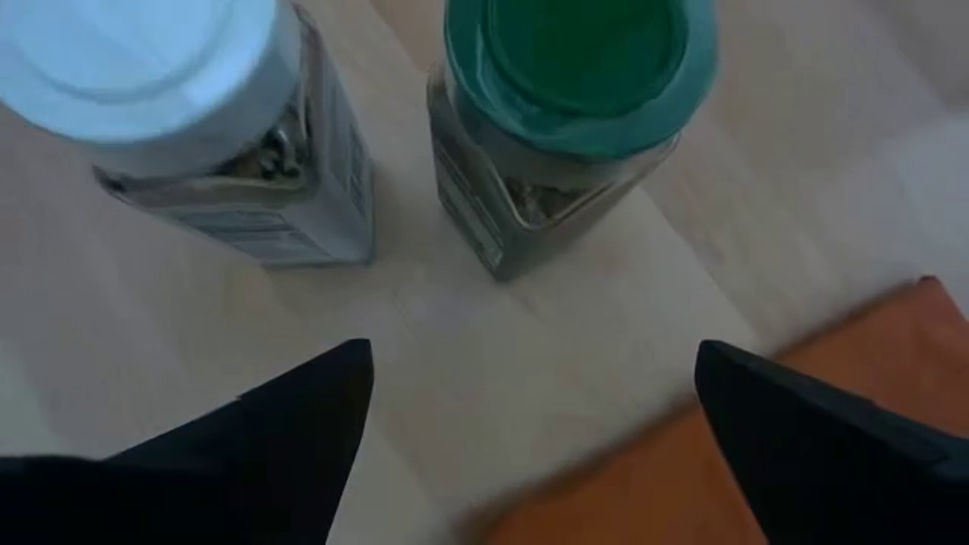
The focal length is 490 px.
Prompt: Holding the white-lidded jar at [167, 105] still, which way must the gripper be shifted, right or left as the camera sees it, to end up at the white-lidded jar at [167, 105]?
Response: left

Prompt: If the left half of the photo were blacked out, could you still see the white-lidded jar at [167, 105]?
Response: no

